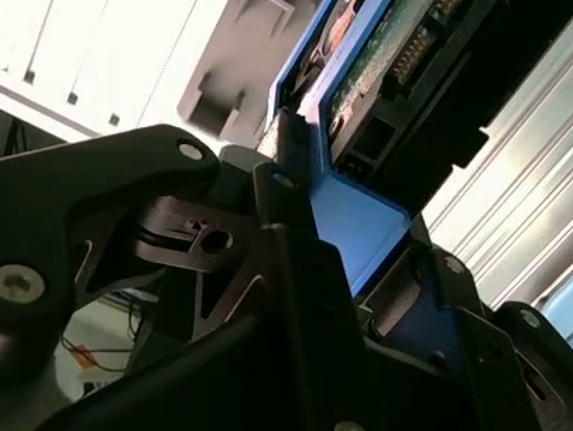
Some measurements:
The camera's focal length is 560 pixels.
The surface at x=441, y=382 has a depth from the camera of 3.5 in.
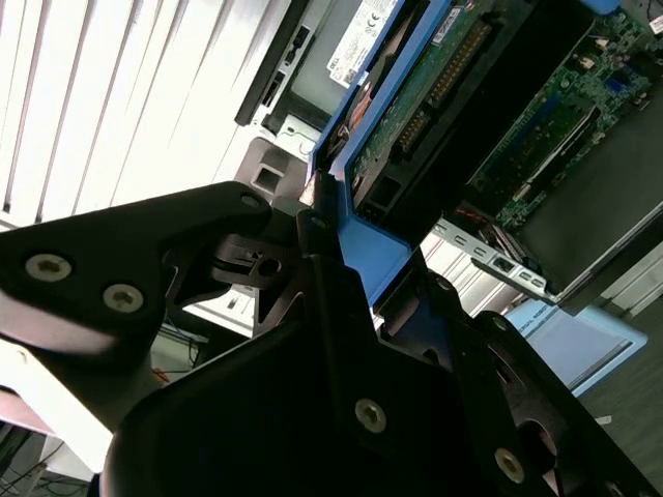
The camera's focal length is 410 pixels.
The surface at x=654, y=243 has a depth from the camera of 13.9 in.
